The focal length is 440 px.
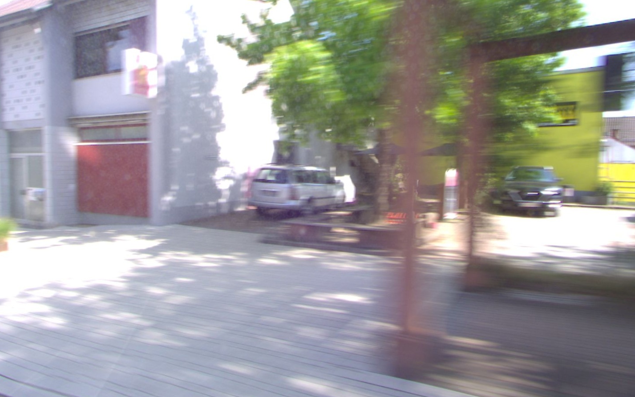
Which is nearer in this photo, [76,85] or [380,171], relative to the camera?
[76,85]

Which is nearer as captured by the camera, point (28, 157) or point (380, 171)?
point (28, 157)

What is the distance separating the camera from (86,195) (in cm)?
1247

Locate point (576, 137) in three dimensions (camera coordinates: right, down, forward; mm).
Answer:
(10907, -2478, 19241)

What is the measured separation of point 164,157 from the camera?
11.5 meters

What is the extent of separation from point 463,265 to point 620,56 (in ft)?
9.71

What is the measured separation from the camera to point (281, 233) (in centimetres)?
858

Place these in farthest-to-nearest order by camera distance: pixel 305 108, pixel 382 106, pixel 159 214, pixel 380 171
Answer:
1. pixel 380 171
2. pixel 159 214
3. pixel 382 106
4. pixel 305 108

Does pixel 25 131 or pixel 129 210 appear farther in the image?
pixel 25 131

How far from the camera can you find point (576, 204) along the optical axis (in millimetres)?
18811

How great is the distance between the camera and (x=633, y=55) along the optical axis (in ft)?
16.5

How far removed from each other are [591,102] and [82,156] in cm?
1240

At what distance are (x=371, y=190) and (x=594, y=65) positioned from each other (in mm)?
15434

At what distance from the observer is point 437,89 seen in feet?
18.5

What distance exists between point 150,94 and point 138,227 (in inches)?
130

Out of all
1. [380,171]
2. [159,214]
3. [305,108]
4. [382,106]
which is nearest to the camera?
[305,108]

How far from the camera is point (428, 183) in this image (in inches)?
217

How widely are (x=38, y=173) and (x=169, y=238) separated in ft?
19.5

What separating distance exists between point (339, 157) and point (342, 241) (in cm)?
60

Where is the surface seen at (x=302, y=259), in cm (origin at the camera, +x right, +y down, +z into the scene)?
(-26, 98, 727)

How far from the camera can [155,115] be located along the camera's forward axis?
11180 mm

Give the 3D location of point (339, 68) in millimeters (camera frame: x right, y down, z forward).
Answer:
(156, -919, 3208)

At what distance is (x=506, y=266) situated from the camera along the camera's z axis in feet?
22.3
